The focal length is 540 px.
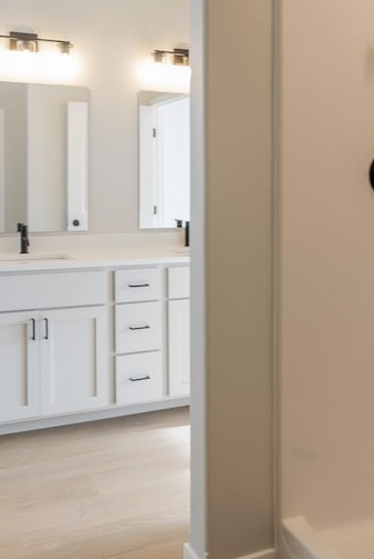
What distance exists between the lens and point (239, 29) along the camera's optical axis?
1.52 metres

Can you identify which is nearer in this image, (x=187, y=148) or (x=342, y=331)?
(x=342, y=331)

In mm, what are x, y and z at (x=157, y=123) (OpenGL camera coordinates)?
(-187, 998, -3325)

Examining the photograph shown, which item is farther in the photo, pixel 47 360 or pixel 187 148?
pixel 187 148

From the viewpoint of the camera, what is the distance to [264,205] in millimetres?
1662

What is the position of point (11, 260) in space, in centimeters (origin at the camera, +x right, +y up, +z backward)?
(-93, 11, -281)

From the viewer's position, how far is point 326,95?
1.65 metres

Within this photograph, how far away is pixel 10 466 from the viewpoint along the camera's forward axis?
2499 mm

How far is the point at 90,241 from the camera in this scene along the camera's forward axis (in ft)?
10.8

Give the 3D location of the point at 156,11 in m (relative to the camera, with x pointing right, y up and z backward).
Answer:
(-0.19, 1.72, -3.22)

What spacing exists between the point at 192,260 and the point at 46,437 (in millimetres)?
1530

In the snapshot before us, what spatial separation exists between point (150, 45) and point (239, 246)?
2.15 metres

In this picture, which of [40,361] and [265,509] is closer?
[265,509]

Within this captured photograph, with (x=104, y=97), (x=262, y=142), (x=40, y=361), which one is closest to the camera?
(x=262, y=142)

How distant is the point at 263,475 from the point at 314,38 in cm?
135

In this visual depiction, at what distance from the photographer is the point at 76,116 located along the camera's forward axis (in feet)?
10.1

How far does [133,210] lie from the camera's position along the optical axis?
3368 millimetres

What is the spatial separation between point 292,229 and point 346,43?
2.02 feet

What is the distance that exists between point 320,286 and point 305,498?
0.65 meters

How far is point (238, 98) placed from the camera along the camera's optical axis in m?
1.56

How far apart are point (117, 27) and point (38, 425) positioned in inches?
91.6

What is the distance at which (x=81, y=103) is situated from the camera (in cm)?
310

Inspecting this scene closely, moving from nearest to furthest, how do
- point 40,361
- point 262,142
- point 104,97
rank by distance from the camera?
1. point 262,142
2. point 40,361
3. point 104,97
